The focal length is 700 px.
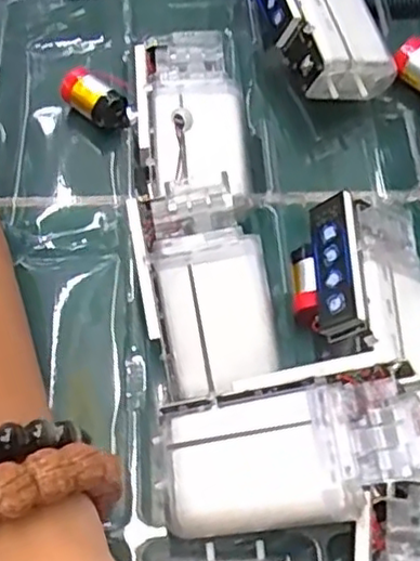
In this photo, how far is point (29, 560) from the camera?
0.496ft

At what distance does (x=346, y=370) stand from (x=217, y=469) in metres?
0.05

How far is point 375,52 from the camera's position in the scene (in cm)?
28.5

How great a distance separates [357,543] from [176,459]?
57 millimetres

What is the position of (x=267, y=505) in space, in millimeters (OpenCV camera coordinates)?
(16, 64, 201)

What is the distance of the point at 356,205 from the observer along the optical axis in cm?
25.2

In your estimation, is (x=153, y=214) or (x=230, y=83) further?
(x=230, y=83)

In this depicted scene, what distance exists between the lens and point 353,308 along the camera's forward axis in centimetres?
23.1

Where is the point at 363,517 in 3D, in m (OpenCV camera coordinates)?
(0.044, 0.069, 0.208)

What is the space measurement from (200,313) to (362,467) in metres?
0.07

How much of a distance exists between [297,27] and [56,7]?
0.366 feet

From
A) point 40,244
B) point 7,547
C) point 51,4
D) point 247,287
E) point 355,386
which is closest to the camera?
point 7,547

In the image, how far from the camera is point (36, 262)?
0.911 feet

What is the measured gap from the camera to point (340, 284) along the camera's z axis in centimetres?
24.0

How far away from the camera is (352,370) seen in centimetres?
20.7

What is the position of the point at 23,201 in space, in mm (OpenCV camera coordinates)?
(-78, -33, 286)

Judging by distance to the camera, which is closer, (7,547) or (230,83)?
(7,547)

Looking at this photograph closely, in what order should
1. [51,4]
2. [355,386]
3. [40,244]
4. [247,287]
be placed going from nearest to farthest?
1. [355,386]
2. [247,287]
3. [40,244]
4. [51,4]

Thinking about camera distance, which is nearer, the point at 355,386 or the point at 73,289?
the point at 355,386

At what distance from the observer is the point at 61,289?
0.28 meters

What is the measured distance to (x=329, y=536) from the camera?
212 millimetres

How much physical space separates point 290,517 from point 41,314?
0.445 feet

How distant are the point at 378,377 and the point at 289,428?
0.03m
